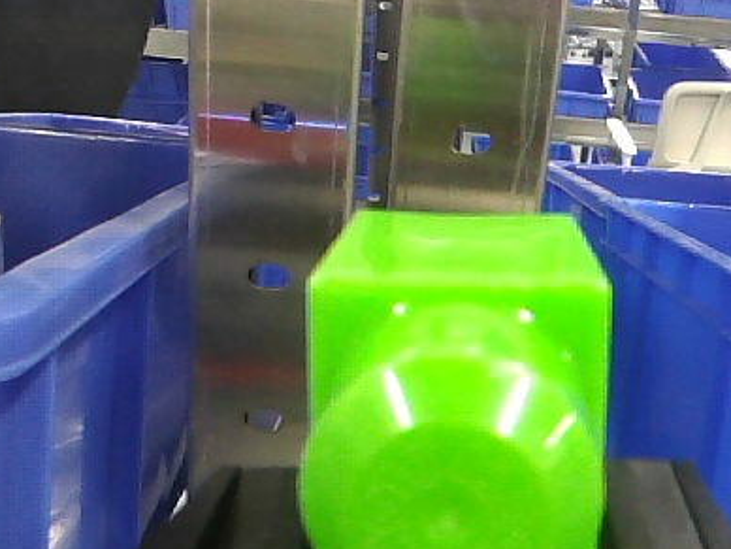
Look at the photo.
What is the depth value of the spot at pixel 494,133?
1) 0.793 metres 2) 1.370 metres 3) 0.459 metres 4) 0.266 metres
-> 4
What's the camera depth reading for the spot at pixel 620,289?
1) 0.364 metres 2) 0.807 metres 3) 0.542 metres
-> 3
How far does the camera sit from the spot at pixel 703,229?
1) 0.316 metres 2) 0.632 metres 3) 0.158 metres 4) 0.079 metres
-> 2
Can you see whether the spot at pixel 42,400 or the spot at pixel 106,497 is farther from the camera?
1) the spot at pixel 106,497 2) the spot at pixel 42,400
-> 1
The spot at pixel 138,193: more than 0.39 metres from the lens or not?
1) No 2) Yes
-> 2
